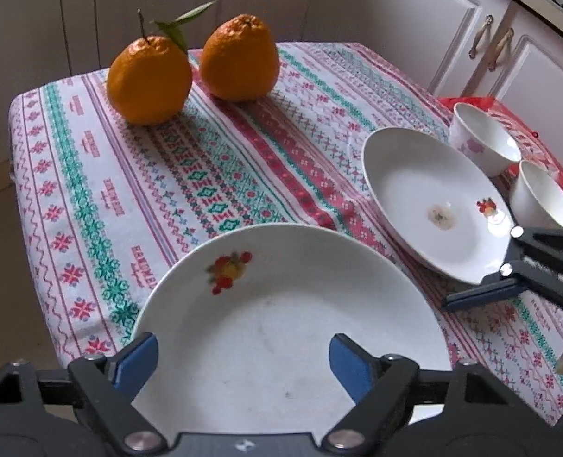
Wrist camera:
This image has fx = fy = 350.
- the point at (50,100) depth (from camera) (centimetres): 29
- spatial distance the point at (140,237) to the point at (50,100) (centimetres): 22
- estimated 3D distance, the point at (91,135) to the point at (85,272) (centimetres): 14
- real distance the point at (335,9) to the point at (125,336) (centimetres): 122
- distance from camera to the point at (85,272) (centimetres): 20
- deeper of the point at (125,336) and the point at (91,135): point at (91,135)
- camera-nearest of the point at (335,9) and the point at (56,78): point at (56,78)
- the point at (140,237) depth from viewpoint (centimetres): 23
